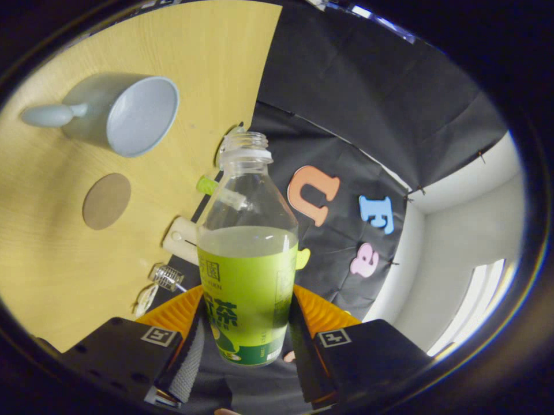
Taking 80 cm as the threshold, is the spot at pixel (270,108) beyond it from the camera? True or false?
True
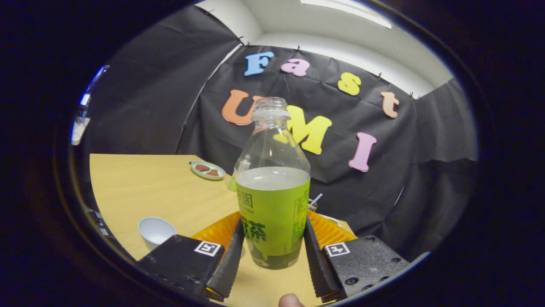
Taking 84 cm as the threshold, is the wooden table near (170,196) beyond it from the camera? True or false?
False
